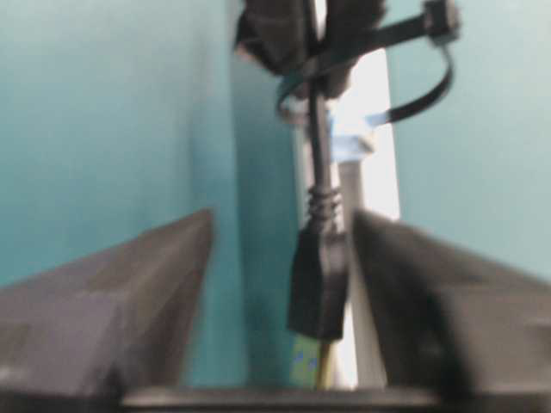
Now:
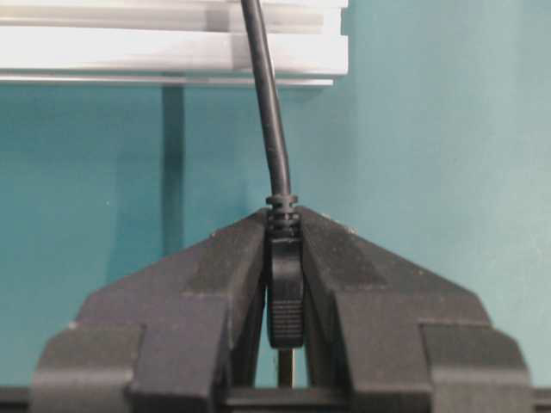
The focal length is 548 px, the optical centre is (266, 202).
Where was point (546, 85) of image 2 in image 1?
out of view
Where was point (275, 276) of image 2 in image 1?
moved
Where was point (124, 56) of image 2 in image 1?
out of view
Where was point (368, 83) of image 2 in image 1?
out of view
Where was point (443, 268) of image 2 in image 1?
out of view
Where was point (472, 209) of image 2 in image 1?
out of view
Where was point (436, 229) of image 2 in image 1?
out of view
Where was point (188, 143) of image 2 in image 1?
out of view
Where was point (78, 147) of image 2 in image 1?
out of view
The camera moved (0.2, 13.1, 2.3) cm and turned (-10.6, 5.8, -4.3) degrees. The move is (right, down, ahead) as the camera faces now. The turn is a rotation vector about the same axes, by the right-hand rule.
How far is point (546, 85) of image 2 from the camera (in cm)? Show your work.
Match in image 1: out of view, so can't triangulate
Depth ~ 19.3 cm
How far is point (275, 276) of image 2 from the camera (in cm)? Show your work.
Match in image 1: it moved, so can't triangulate
Depth ~ 13.2 cm
